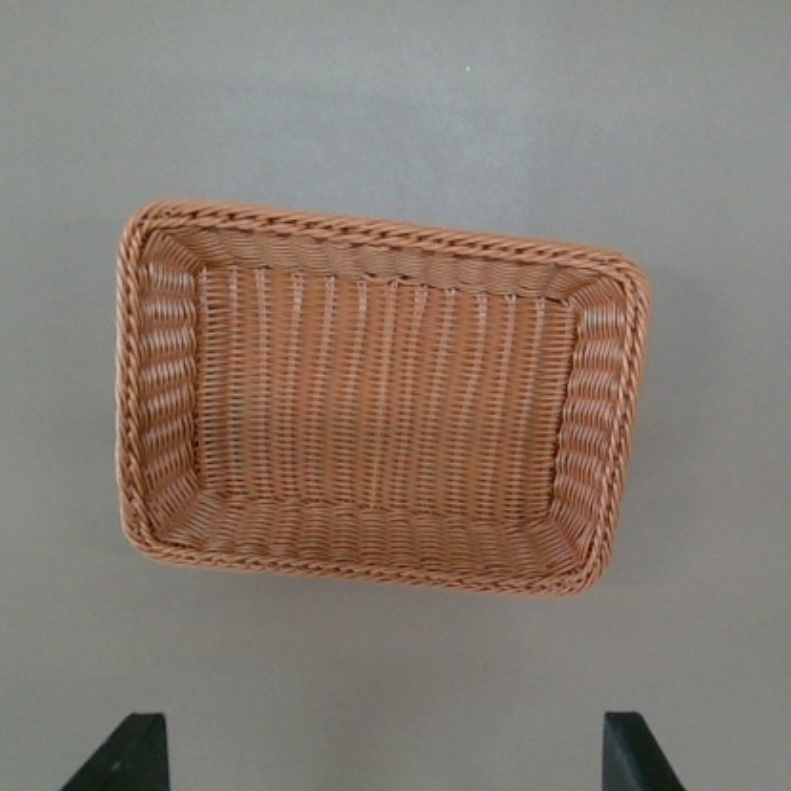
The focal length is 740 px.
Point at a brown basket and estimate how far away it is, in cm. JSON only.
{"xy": [362, 398], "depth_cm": 54.6}
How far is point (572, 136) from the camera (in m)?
0.515
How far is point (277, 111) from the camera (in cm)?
50.3
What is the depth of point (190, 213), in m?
0.458
